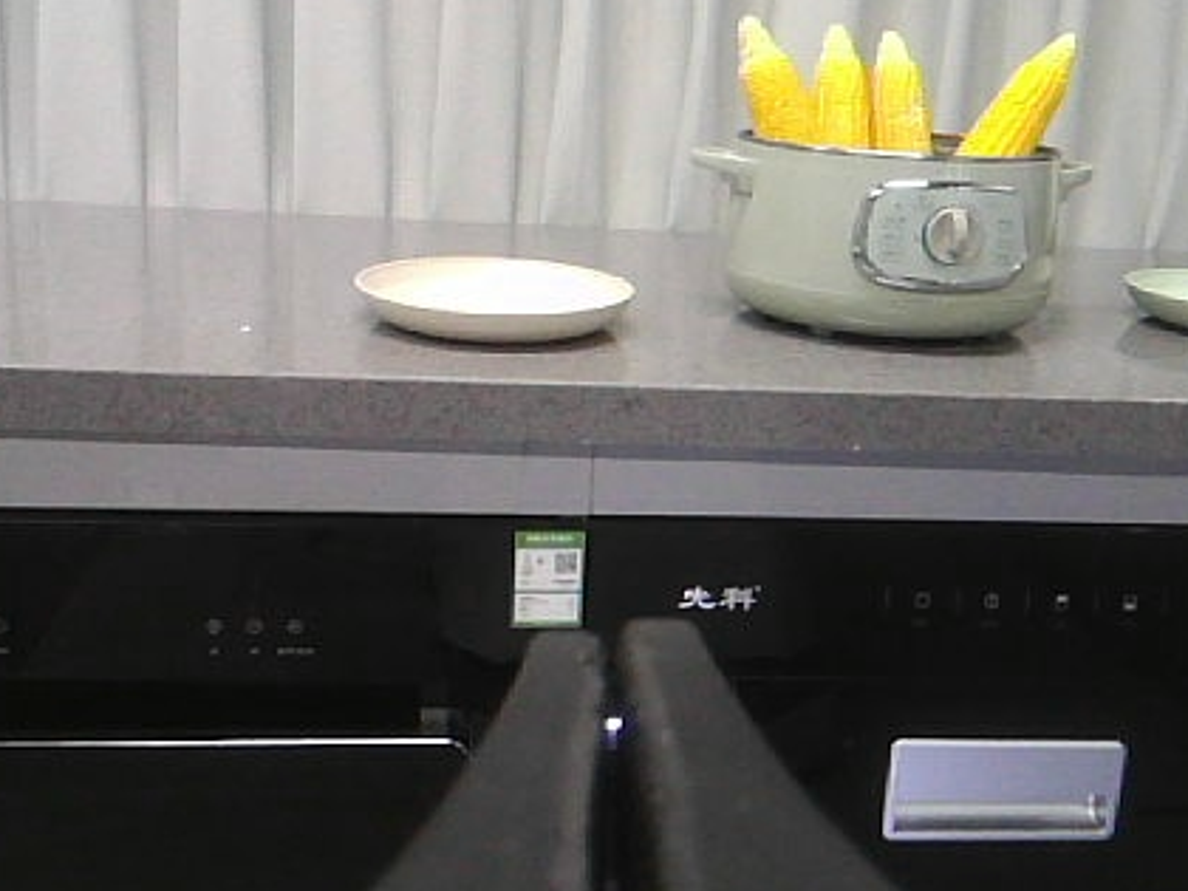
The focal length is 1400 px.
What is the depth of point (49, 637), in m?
0.840
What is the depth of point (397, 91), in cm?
142.2
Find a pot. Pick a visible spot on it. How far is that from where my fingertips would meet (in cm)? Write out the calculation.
Where the fingertips would meet: at (612, 720), depth ~ 12.0 cm
Pot: at (849, 241), depth ~ 94.5 cm
Forward = object depth - fingertip depth = 94.5 - 12.0 = 82.5 cm
Right of the fingertips ~ 16.2 cm
Down from the fingertips ~ -11.7 cm
Distance = sqrt(forward**2 + right**2 + down**2) = sqrt(82.5**2 + 16.2**2 + (-11.7)**2) = 84.9 cm
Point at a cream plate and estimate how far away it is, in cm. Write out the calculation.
Position in the image: (592, 298)
Opposite edges: (366, 298), (629, 298)
Span in the image = 629 - 366 = 263 px
Physical span ~ 17.8 cm
Depth = focal length * physical span / span in the image = 1400 * 17.8 / 263 = 94.8 cm
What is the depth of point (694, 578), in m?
0.872
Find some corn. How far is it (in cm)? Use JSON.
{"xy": [1019, 114], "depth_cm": 102.3}
